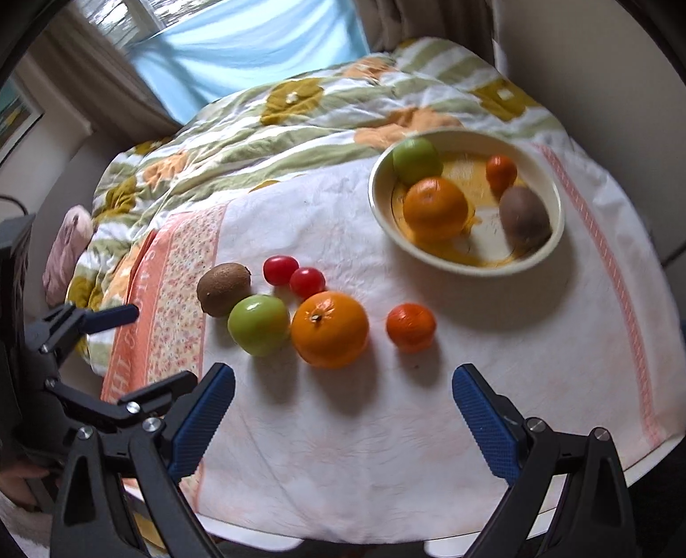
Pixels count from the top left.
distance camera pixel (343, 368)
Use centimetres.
It's roughly 21.9 cm from the lens.

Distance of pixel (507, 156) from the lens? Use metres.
It's roughly 0.250 m from the lens.

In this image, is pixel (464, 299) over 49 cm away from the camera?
no

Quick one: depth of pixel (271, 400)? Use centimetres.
22.2 cm, roughly.

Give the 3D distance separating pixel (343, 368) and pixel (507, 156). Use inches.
About 11.5 in apart.

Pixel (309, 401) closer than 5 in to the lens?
no

